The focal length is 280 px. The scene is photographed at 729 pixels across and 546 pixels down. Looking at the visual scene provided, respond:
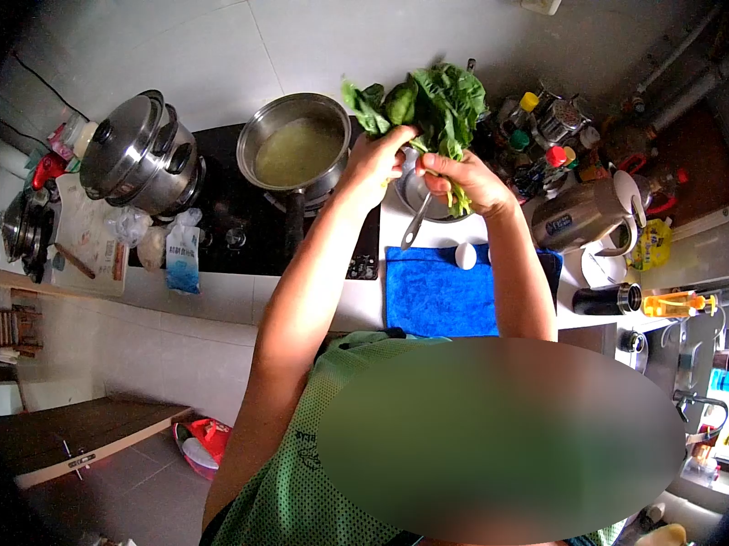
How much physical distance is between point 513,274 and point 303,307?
0.25 m

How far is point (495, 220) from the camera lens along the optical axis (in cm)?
31.6

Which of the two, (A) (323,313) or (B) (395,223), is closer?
(A) (323,313)

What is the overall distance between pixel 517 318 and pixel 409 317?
10.70 inches

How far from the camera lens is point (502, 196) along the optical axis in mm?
294

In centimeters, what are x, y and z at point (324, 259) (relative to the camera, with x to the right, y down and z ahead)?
(-4.2, -1.4, 29.7)

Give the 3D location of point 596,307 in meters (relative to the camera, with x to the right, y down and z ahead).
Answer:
(0.613, 0.102, 0.553)

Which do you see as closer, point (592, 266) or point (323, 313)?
point (323, 313)

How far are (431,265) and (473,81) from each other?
1.265 ft

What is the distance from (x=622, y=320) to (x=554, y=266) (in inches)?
13.74

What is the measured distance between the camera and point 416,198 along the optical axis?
1.950 feet

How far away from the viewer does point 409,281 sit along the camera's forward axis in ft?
1.88

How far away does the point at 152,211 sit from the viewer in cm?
55.8

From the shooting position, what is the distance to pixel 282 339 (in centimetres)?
27.8

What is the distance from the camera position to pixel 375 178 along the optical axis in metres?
0.29

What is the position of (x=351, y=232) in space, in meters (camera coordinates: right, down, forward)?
(-0.015, -0.046, 0.313)

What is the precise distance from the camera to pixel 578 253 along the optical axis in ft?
1.77

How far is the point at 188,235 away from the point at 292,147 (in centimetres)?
30.9

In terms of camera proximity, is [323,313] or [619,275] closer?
[323,313]

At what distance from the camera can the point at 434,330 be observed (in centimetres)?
56.0

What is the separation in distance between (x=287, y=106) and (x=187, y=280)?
452 mm
